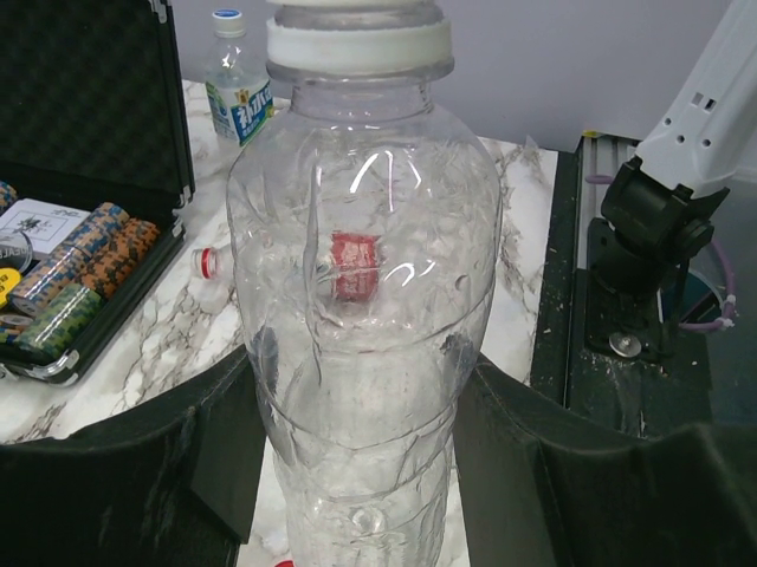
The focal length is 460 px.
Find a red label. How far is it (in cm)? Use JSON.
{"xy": [353, 251], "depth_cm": 7.8}
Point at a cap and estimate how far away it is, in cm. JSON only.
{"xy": [227, 20], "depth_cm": 45.6}
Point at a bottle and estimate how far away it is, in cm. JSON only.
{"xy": [367, 200], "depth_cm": 7.6}
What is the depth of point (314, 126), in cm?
7.7
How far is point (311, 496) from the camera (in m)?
0.117
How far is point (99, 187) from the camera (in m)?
0.519
